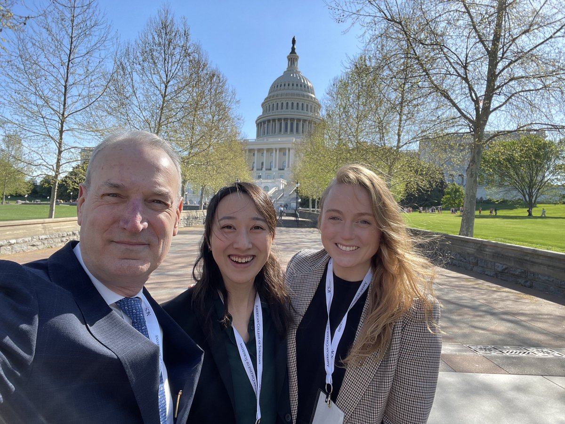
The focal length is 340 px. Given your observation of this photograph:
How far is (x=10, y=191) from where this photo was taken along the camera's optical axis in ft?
167

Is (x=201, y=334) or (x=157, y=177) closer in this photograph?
(x=157, y=177)

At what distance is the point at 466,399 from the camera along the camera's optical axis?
3373 mm

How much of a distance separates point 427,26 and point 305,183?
92.3 feet

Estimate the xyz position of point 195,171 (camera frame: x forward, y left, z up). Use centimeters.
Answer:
(2383, 613, 284)

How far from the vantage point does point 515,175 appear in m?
44.3

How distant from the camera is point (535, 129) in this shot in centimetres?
1098

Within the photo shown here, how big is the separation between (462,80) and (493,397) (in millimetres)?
11136

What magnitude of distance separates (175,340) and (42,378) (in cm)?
61

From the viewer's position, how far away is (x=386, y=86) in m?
12.6

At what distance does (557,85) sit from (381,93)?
610 centimetres

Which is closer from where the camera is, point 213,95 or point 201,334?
point 201,334

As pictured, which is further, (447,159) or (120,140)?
(447,159)

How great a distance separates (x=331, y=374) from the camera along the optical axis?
1.87m

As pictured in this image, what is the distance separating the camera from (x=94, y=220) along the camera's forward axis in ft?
4.44

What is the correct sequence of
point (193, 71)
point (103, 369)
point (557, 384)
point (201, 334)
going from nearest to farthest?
1. point (103, 369)
2. point (201, 334)
3. point (557, 384)
4. point (193, 71)

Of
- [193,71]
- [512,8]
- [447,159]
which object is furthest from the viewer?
[193,71]

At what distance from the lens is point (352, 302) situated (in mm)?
2018

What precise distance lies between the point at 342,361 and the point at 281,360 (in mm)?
358

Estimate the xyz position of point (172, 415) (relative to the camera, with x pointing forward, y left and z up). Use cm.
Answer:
(139, 45, -84)

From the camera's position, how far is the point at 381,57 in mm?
12352

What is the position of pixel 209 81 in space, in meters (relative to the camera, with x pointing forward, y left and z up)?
(20.69, 4.49, 7.98)

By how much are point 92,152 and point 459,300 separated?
767cm
